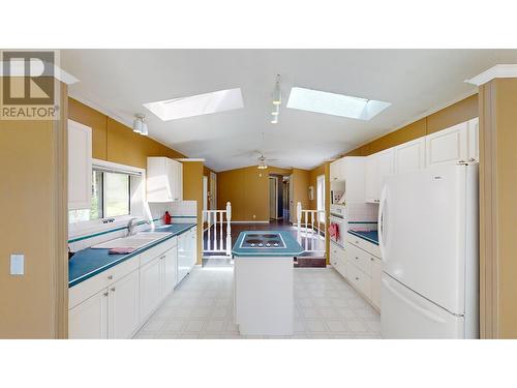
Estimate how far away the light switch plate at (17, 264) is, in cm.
129.1
